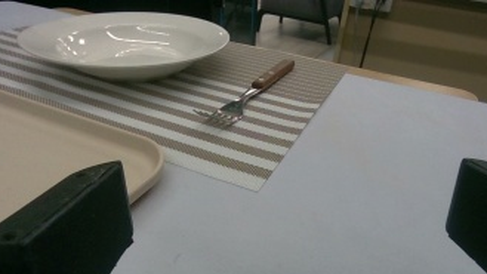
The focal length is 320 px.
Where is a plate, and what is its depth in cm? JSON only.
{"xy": [122, 46], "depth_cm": 39.8}
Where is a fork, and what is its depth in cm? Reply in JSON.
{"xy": [225, 116], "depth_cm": 29.1}
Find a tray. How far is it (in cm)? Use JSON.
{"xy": [22, 142], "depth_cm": 22.8}
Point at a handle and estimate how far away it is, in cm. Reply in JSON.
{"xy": [276, 73], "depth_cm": 36.2}
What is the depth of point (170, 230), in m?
0.179
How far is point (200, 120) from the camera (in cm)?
28.1
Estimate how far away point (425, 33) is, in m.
1.345
